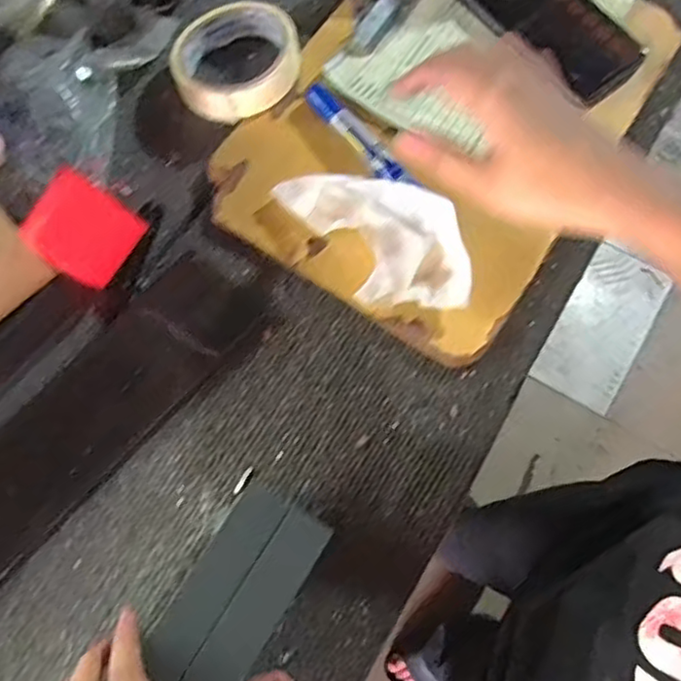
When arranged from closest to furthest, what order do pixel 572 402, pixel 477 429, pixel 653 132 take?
pixel 477 429
pixel 653 132
pixel 572 402

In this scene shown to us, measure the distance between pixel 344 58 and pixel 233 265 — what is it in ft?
0.602

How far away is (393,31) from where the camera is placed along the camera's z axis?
0.512 metres

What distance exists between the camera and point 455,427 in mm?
425

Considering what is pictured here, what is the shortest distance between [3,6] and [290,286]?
0.293m

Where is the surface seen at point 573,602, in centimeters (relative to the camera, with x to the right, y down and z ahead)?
(15.0, 17.0, 42.2)

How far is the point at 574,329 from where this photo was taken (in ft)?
4.569

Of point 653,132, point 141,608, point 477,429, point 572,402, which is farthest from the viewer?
point 572,402

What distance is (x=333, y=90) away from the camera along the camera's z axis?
0.484 metres

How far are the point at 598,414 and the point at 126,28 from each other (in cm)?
119.3

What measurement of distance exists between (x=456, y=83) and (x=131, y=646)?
0.355 m

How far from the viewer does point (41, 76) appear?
0.455 m

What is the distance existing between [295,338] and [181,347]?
0.078 metres

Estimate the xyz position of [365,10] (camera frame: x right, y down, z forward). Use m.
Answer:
(0.019, -0.256, 0.512)

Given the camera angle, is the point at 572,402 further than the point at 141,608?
Yes

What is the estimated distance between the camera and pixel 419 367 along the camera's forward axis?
1.419 feet

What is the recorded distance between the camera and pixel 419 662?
46.50 inches

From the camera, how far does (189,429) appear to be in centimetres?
41.8

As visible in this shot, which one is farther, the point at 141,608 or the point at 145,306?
the point at 145,306

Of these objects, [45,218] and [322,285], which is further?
[322,285]

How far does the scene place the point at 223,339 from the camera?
0.437 meters

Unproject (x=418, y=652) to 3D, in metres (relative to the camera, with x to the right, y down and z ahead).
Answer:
(0.143, 0.574, 1.182)

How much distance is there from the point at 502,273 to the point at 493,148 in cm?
11.0
